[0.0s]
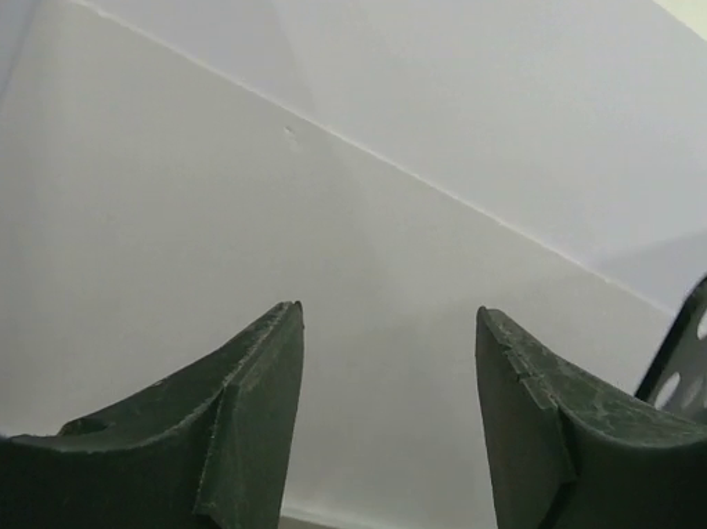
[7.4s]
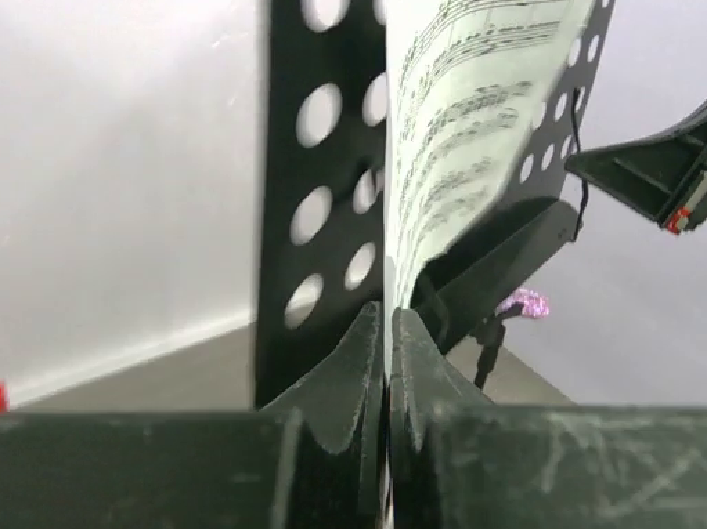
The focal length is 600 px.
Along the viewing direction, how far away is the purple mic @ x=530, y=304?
791 millimeters
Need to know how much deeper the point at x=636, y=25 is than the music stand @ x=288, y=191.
553 millimeters
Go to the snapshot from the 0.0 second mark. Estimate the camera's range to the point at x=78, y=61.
679 millimeters
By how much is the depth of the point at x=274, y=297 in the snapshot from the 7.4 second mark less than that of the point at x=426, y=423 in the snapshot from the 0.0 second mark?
724 millimeters
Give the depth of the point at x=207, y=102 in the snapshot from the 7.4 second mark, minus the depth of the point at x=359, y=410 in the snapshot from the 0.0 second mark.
-157 millimeters
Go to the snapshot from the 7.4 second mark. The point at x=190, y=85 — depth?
755 millimeters
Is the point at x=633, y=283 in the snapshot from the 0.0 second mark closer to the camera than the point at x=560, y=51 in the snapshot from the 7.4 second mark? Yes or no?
No
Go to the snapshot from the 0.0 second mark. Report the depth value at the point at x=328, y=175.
778 millimeters
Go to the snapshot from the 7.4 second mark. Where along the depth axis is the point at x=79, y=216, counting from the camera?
756 millimeters
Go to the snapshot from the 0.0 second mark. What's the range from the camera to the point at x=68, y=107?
698 millimeters
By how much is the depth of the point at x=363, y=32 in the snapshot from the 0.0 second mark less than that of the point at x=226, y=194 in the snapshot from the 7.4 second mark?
166 millimeters
